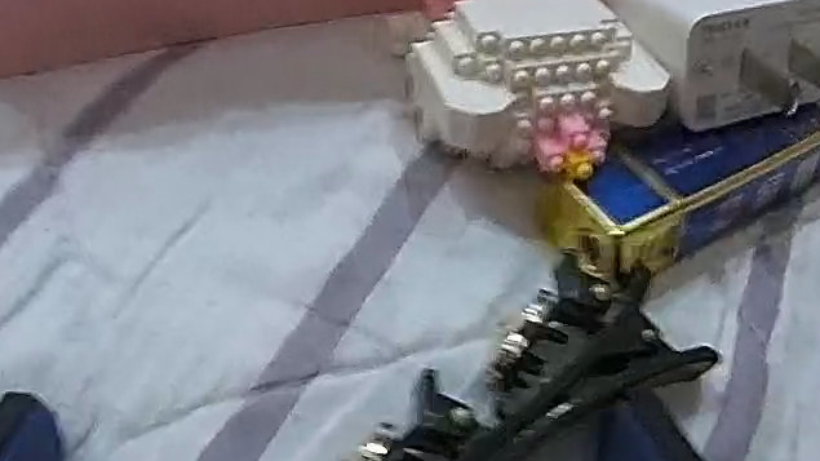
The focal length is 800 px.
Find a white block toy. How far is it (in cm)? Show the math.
Pixel: (531, 69)
Edge pixels: (459, 3), (594, 163)
Apparent size = √((594 - 459)² + (163 - 3)²) = 209 px
True size ≈ 3.6 cm
Depth = focal length · true size / apparent size = 800 · 3.6 / 209 = 13.8 cm
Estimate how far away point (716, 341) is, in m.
0.121
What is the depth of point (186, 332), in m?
0.124
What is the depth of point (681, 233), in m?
0.128
